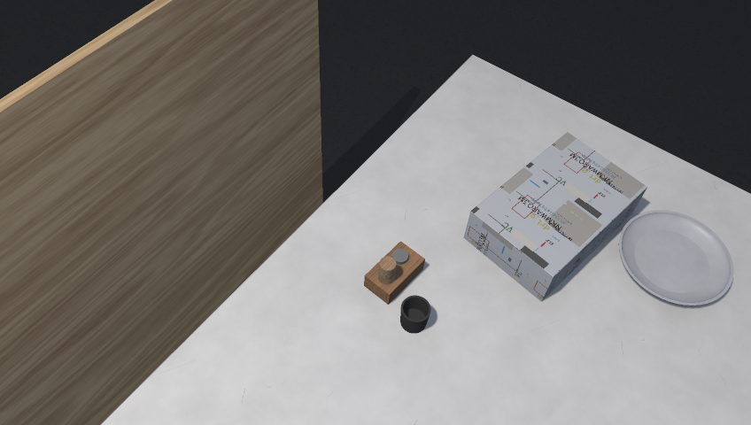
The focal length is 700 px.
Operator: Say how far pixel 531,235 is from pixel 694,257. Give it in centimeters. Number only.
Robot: 25
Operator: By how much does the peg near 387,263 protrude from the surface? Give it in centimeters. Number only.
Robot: 3
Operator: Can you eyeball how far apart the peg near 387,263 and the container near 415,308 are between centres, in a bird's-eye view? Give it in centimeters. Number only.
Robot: 6
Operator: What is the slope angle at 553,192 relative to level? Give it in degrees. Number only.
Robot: 0
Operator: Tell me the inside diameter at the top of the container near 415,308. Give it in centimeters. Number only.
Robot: 3
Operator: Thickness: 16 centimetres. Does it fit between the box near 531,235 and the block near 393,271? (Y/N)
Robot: N
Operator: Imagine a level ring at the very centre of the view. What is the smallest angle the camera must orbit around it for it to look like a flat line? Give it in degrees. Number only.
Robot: 54
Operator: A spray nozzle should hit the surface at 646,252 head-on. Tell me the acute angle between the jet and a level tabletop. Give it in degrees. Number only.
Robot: 90
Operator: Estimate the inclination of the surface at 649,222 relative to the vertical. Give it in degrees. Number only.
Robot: 65
